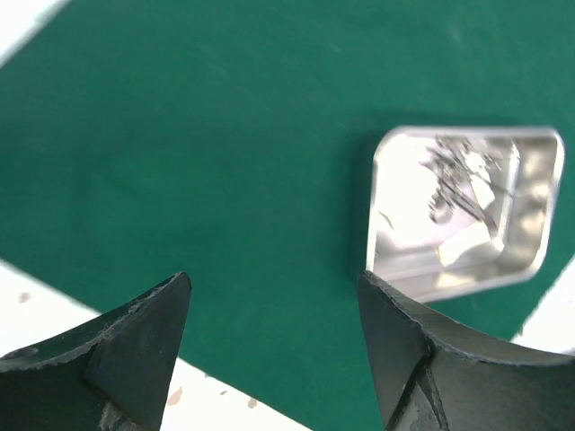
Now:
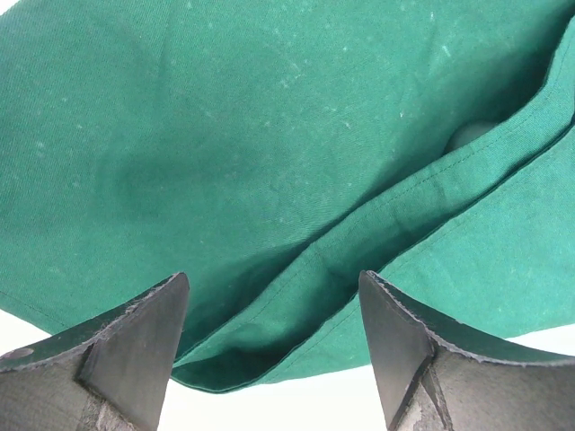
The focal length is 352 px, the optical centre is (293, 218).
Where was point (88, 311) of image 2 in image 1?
[83, 274]
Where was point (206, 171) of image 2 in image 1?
[164, 154]
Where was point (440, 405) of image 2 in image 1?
on the gripper
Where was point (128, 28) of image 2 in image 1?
[95, 54]
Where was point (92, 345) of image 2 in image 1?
on the gripper
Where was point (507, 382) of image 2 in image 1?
on the gripper
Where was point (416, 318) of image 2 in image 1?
on the gripper
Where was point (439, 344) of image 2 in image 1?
on the gripper
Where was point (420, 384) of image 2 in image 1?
on the gripper
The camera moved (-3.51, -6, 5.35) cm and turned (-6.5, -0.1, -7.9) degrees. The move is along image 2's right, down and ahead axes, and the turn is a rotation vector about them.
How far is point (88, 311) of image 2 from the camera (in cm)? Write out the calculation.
In image 1: (83, 274)
Lens distortion: small
With the camera's turn undone = (83, 274) rotated by (6.5, 0.1, 7.9) degrees = (82, 205)
Disparity in y = 205 - 311 = -106 px
Pixels from centre = 205 - 218 = -13 px
Depth = (focal length * move down - pixels from centre * move ahead) / disparity = (352 * (-6) - (-13) * 5.35) / (-106) = (-2112 - (-69.55)) / (-106) = -2042.45 / (-106) = 19.3 cm
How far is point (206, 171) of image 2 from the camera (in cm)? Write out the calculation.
In image 1: (164, 154)
Lens distortion: small
With the camera's turn undone = (164, 154) rotated by (6.5, 0.1, 7.9) degrees = (174, 94)
Disparity in y = 94 - 171 = -77 px
Pixels from centre = 94 - 218 = -124 px
Depth = (focal length * move down - pixels from centre * move ahead) / disparity = (352 * (-6) - (-124) * 5.35) / (-77) = (-2112 - (-663.4)) / (-77) = -1448.6 / (-77) = 18.8 cm
